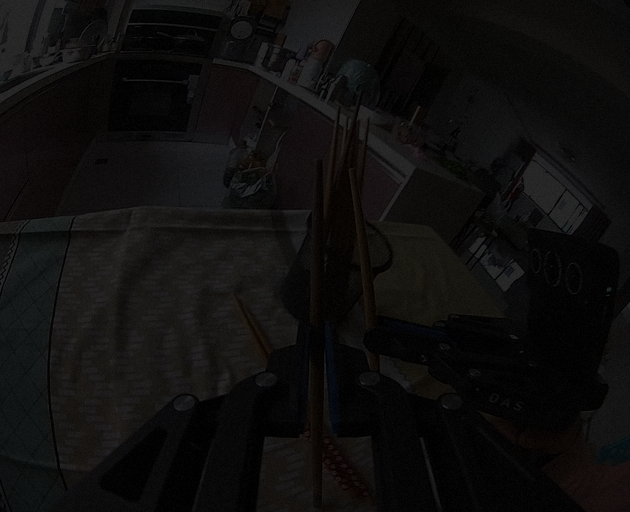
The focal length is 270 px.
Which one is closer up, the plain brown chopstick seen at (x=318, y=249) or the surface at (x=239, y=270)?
plain brown chopstick seen at (x=318, y=249)

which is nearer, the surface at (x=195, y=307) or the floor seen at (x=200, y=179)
surface at (x=195, y=307)

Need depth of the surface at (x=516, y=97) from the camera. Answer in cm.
294

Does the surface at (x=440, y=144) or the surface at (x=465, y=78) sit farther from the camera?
surface at (x=465, y=78)

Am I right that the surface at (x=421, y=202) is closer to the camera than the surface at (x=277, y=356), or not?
no

